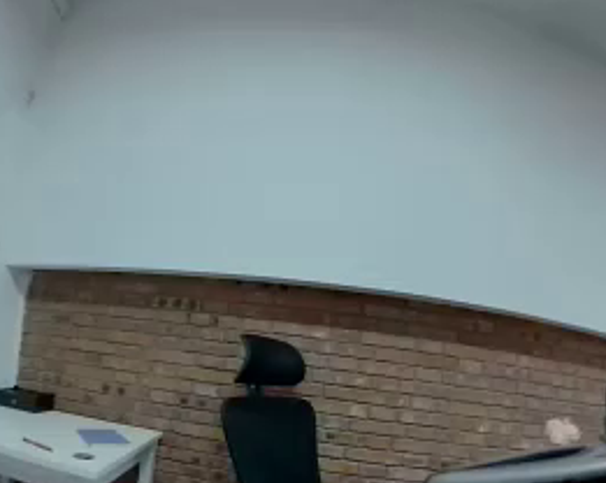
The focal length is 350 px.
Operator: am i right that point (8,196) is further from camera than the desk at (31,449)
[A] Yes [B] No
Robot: [A] Yes
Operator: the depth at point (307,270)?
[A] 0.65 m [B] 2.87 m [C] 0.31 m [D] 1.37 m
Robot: [D] 1.37 m
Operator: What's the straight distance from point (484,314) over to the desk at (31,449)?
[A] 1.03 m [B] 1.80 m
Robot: [B] 1.80 m
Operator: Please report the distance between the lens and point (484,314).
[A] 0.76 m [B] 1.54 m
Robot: [B] 1.54 m
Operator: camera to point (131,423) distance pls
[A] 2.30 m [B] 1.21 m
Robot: [B] 1.21 m
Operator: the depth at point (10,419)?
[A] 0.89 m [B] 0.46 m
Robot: [A] 0.89 m
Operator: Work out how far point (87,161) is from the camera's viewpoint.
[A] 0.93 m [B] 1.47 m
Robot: [B] 1.47 m
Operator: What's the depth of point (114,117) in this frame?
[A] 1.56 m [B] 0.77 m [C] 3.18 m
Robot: [A] 1.56 m
